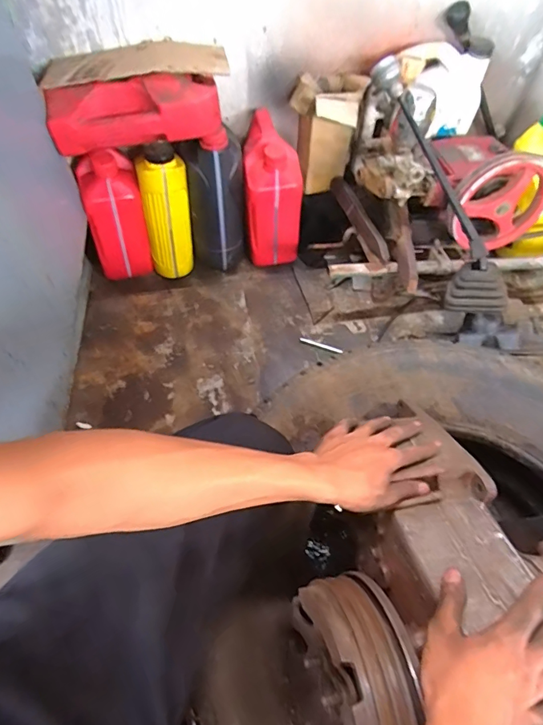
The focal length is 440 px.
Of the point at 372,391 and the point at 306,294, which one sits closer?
the point at 372,391

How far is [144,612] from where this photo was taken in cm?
37.4

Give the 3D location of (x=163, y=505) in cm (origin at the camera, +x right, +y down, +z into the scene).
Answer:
(-8.4, 11.1, 34.4)

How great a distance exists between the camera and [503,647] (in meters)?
0.340

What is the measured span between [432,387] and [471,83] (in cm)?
64.2

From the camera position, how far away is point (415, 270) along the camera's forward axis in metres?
0.864

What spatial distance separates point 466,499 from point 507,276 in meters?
0.732

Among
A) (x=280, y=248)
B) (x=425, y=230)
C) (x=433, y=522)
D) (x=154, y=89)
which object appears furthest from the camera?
(x=280, y=248)

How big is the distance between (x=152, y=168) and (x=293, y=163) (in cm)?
26.3

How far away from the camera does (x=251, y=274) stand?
1040 mm

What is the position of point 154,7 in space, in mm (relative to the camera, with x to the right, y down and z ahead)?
(-209, -632, 787)

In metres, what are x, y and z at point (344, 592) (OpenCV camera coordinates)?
(0.069, 0.216, 0.416)

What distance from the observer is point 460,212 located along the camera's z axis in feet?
2.657

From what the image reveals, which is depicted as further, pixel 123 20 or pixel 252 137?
pixel 252 137

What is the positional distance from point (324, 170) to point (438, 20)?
0.335m

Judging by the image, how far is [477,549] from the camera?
0.453m

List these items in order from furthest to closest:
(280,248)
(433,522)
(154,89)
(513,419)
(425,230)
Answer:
1. (280,248)
2. (425,230)
3. (154,89)
4. (513,419)
5. (433,522)

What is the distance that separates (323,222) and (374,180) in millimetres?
217

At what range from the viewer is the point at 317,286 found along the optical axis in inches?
40.33

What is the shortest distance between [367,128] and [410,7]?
212 millimetres

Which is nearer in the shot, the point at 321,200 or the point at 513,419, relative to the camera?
the point at 513,419

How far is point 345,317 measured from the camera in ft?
3.202

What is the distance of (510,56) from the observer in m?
0.936
